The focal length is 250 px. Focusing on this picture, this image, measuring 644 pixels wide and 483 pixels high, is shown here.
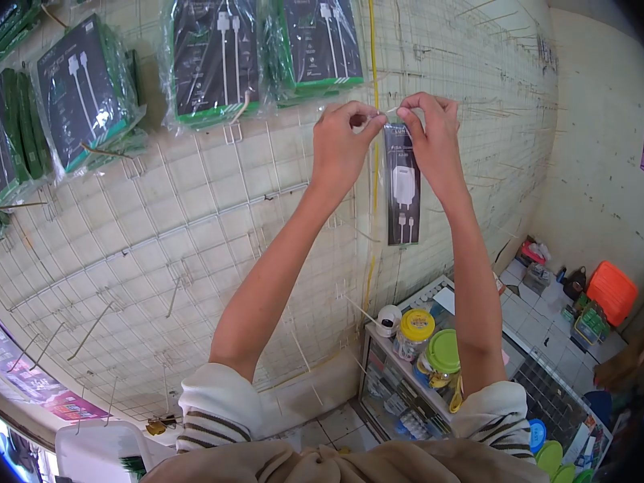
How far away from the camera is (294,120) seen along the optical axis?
409 millimetres

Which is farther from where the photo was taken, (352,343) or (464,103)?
(352,343)

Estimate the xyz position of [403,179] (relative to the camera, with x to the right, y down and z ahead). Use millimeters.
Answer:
(102, -76, 290)

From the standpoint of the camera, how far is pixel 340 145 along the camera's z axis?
0.23 m

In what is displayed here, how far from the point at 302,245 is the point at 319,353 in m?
0.76

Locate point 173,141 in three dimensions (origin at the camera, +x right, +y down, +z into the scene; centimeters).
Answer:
(-23.1, -15.5, 31.3)

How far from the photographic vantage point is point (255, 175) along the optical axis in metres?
0.43

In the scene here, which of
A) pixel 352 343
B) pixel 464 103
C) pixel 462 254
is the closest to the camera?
pixel 462 254

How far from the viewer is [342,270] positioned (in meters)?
0.68

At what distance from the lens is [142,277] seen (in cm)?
38.5

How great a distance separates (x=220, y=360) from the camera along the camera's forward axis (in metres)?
0.23

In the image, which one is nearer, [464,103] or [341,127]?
[341,127]

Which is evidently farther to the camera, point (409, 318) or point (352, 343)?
point (352, 343)

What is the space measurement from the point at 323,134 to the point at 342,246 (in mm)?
408

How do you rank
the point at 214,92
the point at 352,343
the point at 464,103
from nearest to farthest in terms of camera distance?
the point at 214,92, the point at 464,103, the point at 352,343

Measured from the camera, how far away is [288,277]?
248 millimetres

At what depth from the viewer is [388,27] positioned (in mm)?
365

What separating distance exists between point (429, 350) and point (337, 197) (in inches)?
20.99

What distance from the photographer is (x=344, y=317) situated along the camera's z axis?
833 mm

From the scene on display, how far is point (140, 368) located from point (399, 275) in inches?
35.16

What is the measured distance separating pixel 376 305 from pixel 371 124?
75.5cm

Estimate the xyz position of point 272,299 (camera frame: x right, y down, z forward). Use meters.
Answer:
(-0.050, 0.060, 0.245)

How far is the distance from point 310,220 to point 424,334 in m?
0.55
